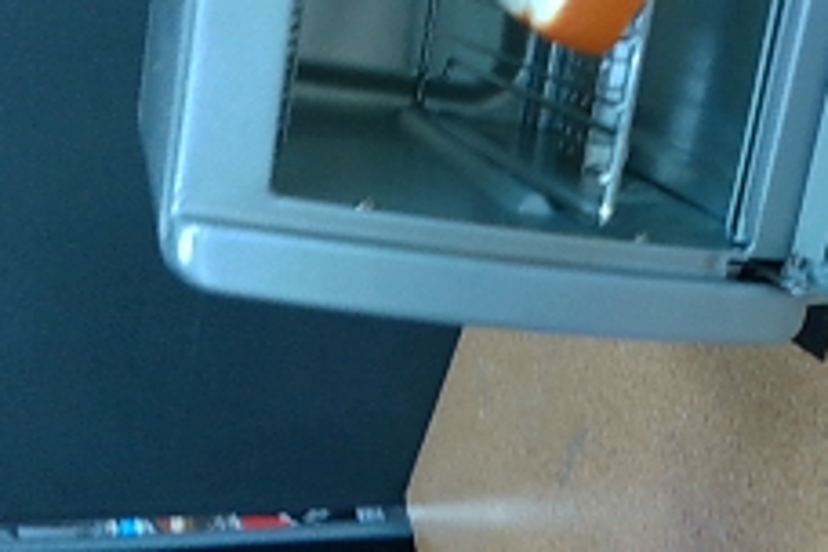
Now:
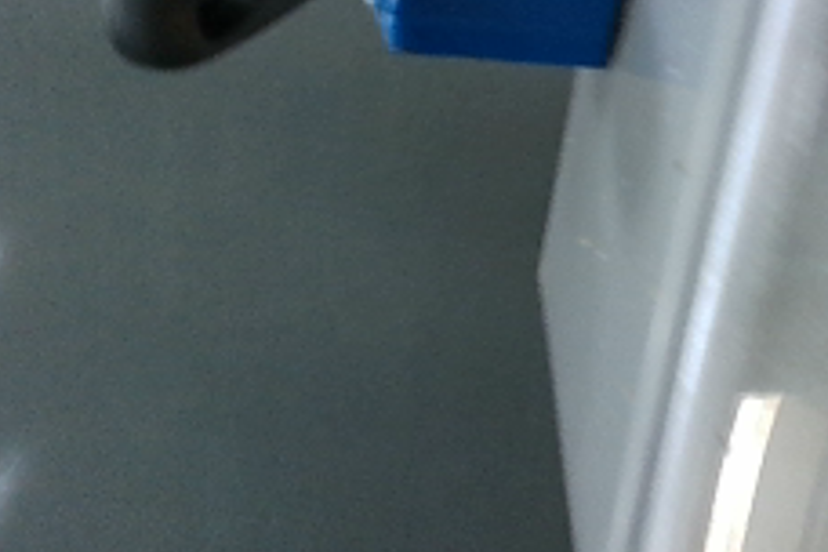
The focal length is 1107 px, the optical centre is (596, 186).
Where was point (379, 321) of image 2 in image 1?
[7, 201]
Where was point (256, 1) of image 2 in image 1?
out of view
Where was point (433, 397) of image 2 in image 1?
[62, 264]
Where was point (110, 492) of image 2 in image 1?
out of view
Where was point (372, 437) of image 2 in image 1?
[8, 303]
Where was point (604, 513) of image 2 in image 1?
[162, 165]
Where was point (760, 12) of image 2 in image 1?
out of view
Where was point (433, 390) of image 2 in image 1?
[62, 258]
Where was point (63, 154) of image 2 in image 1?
out of view
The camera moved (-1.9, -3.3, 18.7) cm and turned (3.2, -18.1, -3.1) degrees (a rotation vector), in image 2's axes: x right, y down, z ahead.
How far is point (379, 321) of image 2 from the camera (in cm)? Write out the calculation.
In image 1: (7, 201)
Lens distortion: small
Without the rotation = (7, 201) rotated by (-3.2, 18.1, 3.1) degrees = (400, 239)
Shift in y = 239 - 321 = -82 px
Pixels from centre = 239 - 186 = 53 px
Depth = (focal length · move down - pixels from centre · move ahead) / shift = (1107 · (-3.3) - 53 · 18.7) / (-82) = (-3653.1 - 991.1) / (-82) = -4644.2 / (-82) = 56.6 cm
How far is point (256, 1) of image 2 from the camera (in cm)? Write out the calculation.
In image 1: out of view, so can't triangulate
Depth ≈ 12.9 cm
